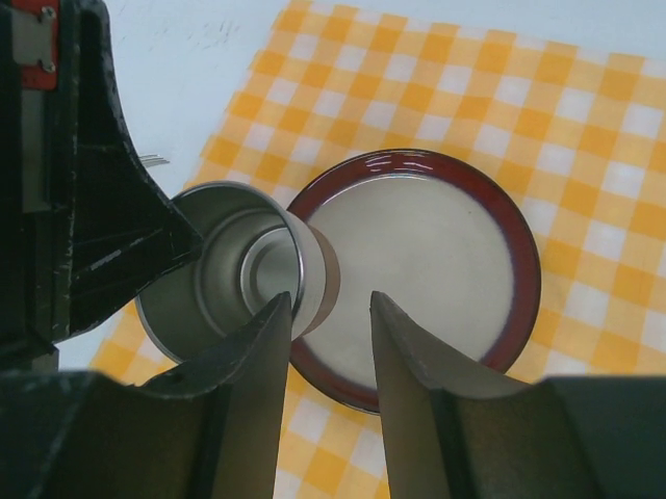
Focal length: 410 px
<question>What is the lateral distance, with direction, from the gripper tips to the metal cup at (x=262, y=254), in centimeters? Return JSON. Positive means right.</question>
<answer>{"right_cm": -3.8}</answer>
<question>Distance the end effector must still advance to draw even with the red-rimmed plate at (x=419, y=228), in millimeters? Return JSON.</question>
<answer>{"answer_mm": 138}</answer>
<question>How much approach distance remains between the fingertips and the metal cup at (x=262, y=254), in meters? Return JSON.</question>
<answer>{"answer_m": 0.059}</answer>
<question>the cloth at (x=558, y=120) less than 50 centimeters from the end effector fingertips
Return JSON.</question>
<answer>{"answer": true}</answer>
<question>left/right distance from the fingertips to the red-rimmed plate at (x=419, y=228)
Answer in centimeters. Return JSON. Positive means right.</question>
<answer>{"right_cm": 6.9}</answer>
